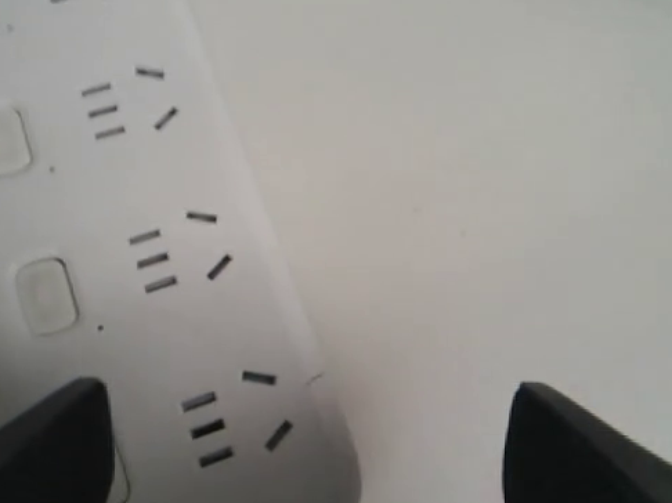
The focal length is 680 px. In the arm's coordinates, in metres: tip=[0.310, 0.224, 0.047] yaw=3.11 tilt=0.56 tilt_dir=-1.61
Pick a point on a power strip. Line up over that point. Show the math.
Power strip: pixel (126, 267)
Where the gripper would land: (304, 454)
Offset right in the picture ≈ -0.042 m
Offset up in the picture ≈ 0.041 m
Picture right, in the arm's axes = (cos(yaw), sin(yaw)) = (cos(3.11), sin(3.11)) = (-1.000, 0.032)
Picture up, in the arm's axes = (-sin(yaw), cos(yaw)) = (-0.032, -1.000)
Move = offset right × picture right + offset up × picture up = -0.042 × (-1.000, 0.032) + 0.041 × (-0.032, -1.000) = (0.041, -0.042) m
Goal = tip + move = (0.310, 0.224) + (0.041, -0.042) = (0.351, 0.182) m
Distance to move = √(0.041² + (-0.042)²) = 0.059 m
Lined up before moving (within 0.02 m)? 0.059 ≥ 0.02, so no
